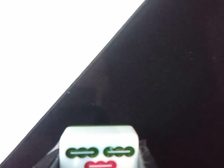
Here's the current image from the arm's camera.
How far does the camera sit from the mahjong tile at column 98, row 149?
9.3 centimetres.
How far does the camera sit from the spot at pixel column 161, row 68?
10.9 centimetres.
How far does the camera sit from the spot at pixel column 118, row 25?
11.7 centimetres.
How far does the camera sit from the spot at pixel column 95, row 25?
12.2 centimetres.
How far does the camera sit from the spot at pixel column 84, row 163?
9.1 centimetres.
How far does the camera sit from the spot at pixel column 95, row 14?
12.1 centimetres.
